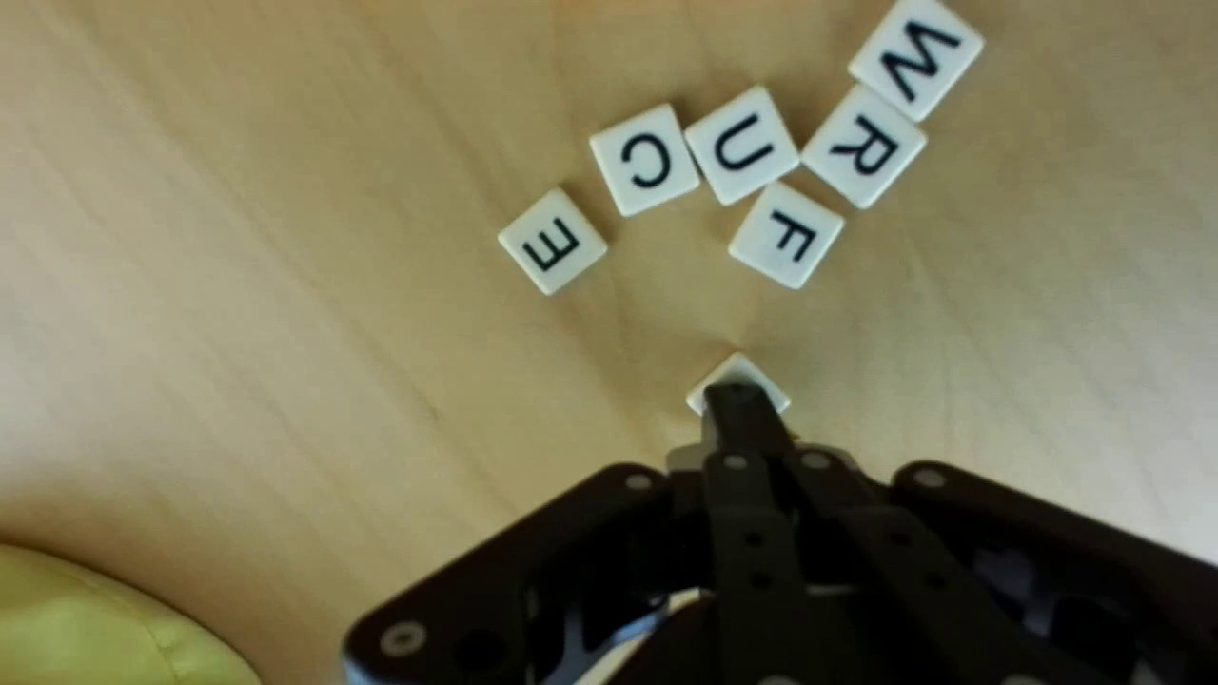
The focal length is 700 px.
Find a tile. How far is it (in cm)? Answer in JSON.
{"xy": [742, 146], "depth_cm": 14.5}
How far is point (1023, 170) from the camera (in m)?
0.147
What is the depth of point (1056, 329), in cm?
16.1
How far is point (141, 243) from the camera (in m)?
0.169
